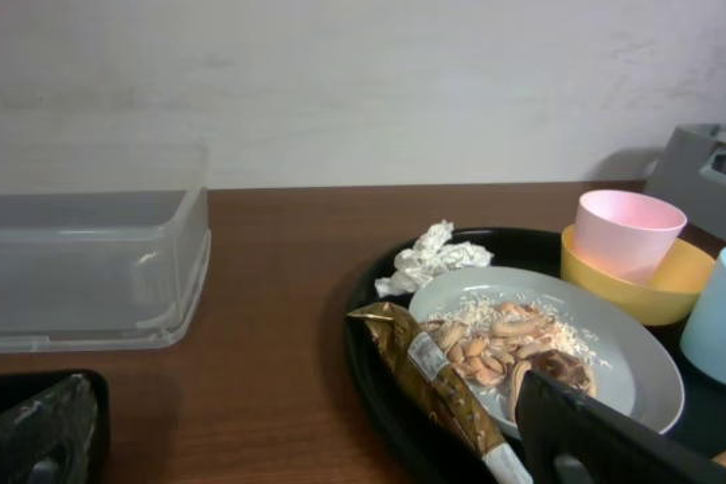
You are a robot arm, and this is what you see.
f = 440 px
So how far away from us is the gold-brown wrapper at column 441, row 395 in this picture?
276 mm
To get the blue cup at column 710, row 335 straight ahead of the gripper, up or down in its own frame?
Down
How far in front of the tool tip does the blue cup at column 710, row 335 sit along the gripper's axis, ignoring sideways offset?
180 mm
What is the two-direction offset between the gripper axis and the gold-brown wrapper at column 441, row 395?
Right: 84 mm / down: 136 mm
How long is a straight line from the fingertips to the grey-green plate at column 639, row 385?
329 mm
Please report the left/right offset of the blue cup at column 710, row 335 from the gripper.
Right: 288 mm
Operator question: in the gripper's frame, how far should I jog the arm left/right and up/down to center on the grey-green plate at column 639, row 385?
Right: 238 mm / down: 157 mm
